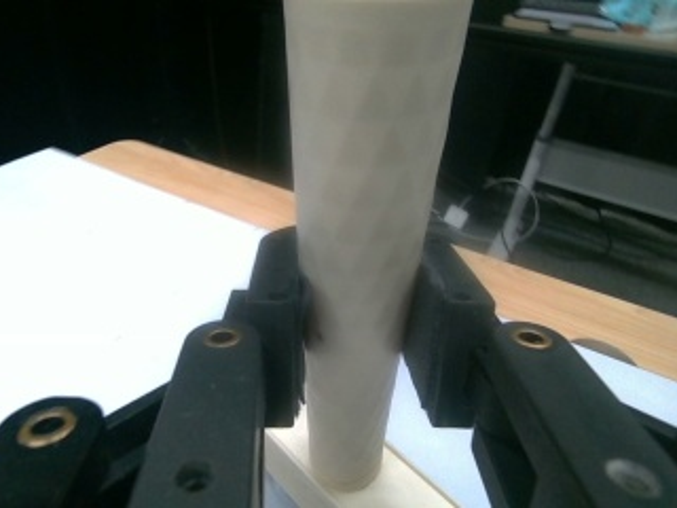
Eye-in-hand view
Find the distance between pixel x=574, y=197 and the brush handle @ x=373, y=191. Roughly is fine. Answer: about 185 centimeters
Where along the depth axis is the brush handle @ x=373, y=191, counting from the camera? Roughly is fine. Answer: about 7 centimeters
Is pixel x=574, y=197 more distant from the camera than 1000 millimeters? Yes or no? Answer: yes
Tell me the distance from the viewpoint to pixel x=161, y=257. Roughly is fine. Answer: about 34 centimeters
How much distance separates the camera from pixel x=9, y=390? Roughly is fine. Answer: about 24 centimeters
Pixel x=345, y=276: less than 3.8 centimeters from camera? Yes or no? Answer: no
